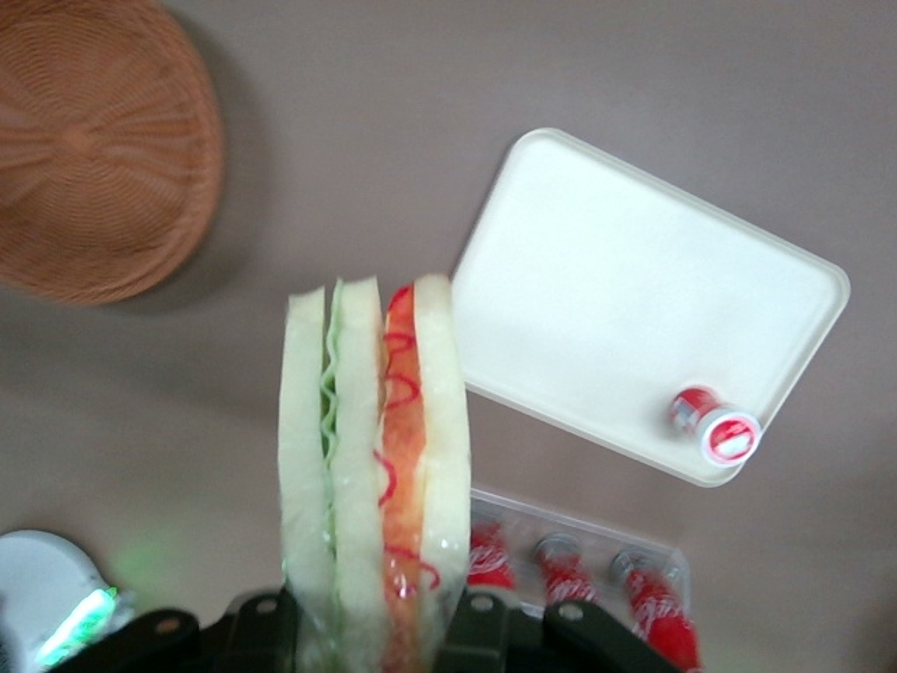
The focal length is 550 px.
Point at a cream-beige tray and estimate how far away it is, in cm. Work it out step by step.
Position in the image: (631, 302)
Edge pixels: (469, 238), (790, 393)
Apparent size = √((790 - 469)² + (393 - 238)²) = 356 px
Physical size ≈ 37.8 cm
Depth = focal length · physical size / apparent size = 550 · 37.8 / 356 = 58.4 cm
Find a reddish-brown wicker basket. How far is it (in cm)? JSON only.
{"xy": [98, 147], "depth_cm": 50.4}
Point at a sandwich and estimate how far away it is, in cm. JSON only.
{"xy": [372, 463], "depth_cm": 13.5}
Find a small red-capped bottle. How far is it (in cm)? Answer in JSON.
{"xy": [712, 428], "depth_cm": 51.4}
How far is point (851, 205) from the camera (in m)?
0.529
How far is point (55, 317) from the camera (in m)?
0.564
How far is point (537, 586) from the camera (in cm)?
63.9
